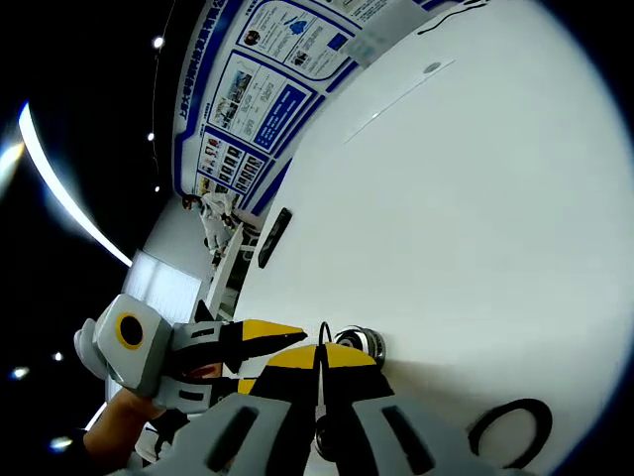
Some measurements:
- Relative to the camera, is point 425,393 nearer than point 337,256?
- yes
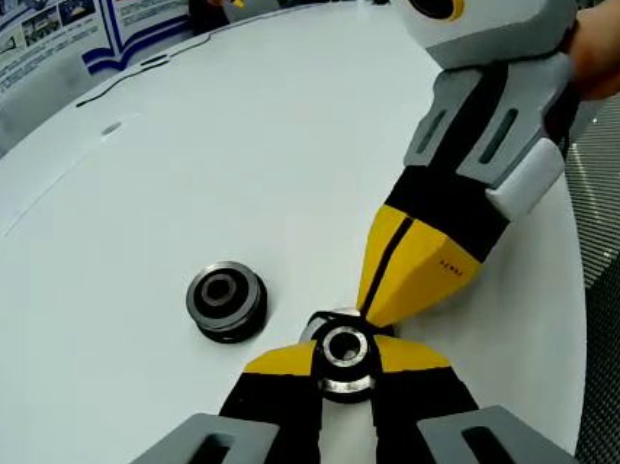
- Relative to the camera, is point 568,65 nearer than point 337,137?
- yes
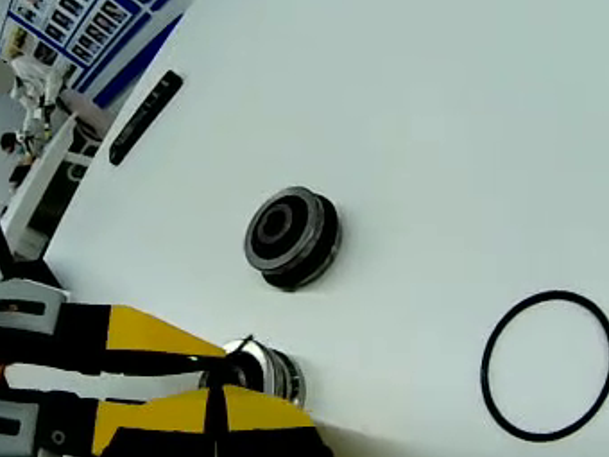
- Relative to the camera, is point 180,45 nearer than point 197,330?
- no
